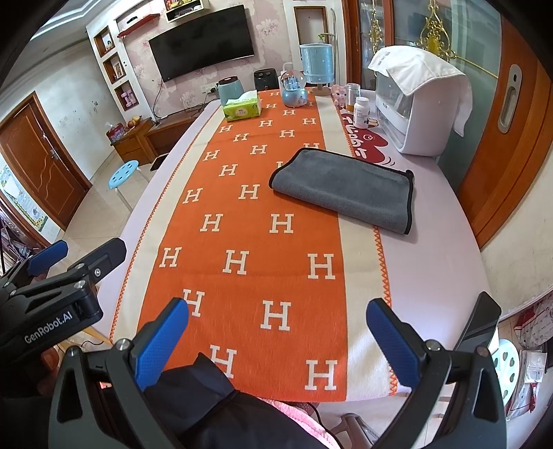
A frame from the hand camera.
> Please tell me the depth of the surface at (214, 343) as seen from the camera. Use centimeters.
29.6 cm
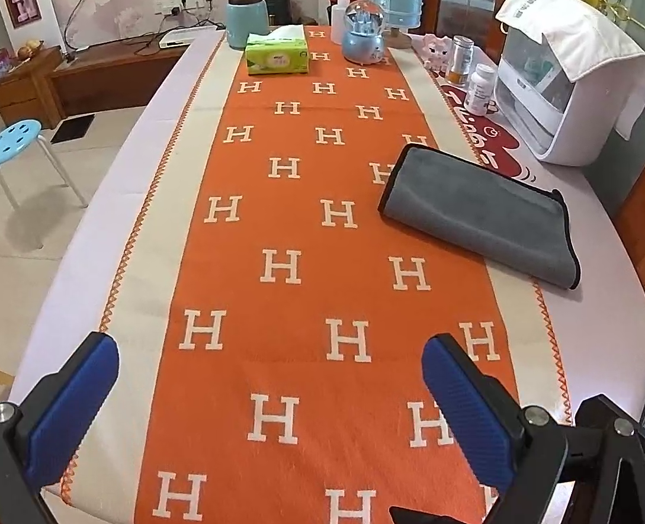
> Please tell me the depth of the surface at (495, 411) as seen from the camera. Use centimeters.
7.8 cm
